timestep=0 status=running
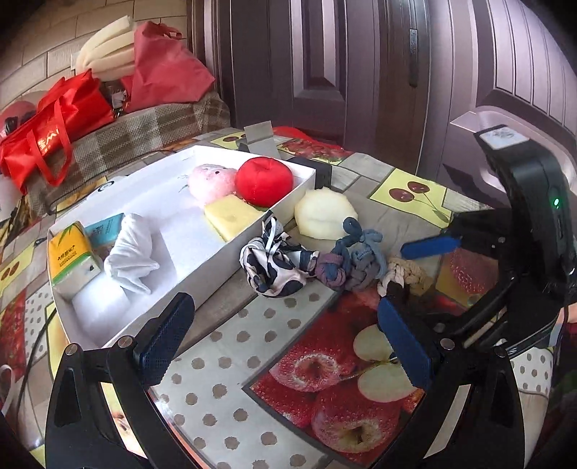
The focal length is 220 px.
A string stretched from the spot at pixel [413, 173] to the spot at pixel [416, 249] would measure 349 millimeters.
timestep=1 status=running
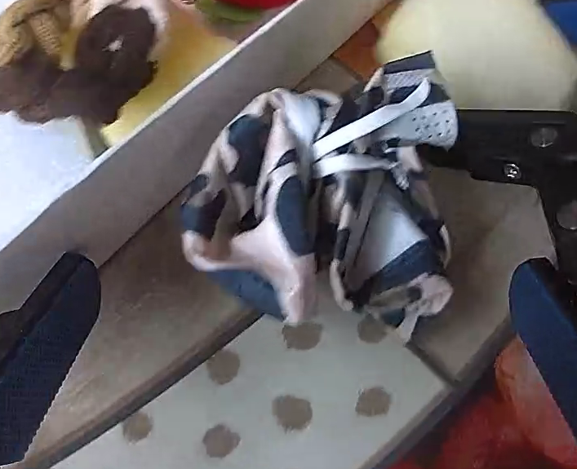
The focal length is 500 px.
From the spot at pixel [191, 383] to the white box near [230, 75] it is 76 millimeters.
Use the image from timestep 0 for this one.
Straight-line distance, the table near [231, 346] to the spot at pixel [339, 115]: 696 millimeters.
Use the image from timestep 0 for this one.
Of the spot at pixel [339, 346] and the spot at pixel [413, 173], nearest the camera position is the spot at pixel [339, 346].
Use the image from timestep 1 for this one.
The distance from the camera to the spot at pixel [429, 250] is 110 millimeters.
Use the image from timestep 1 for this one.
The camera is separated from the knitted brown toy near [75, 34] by 104 millimeters.
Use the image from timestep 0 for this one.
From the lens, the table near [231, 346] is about 137 millimeters away.
